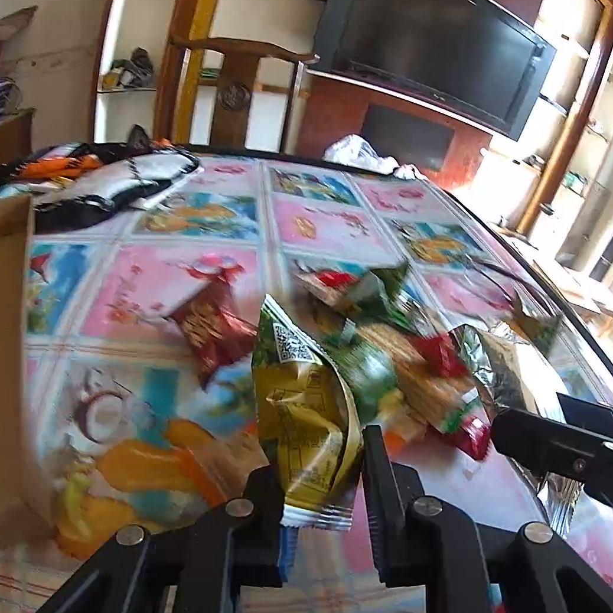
Side to side, the width of the yellow-green packet is about 1.2 inches.
Measured from the camera, the closer of the table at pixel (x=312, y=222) and the yellow-green packet is the yellow-green packet.
The distance from the table to the yellow-green packet at pixel (x=303, y=411) is 13.4 inches.
